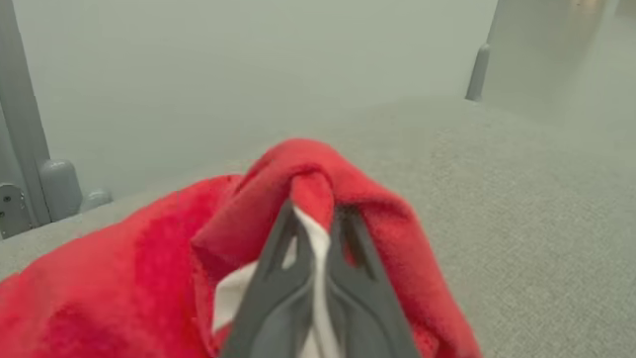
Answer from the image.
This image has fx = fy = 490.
<question>What's the camera's distance to point (x=55, y=176), in meters? Answer in JSON.</question>
<answer>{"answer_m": 0.592}</answer>
<question>I need to know which is nearer the camera, point (x=251, y=134) or point (x=473, y=276). Answer in JSON.</question>
<answer>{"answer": "point (x=473, y=276)"}</answer>
<question>Okay, point (x=97, y=5) versus point (x=534, y=11): which one's closer to the camera? Answer in JSON.</question>
<answer>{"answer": "point (x=97, y=5)"}</answer>
<question>I'd like the distance from the camera to point (x=48, y=40). In meters, please. Answer in JSON.</question>
<answer>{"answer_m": 0.522}</answer>
<question>What's the as-the-crow-flies distance from point (x=251, y=134) to point (x=473, y=276), in meters? Answer in JSON.</question>
<answer>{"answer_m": 0.541}</answer>
<question>Given 0.6 m, is point (x=510, y=267) nearer the camera than that? Answer in JSON.</question>
<answer>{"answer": true}</answer>
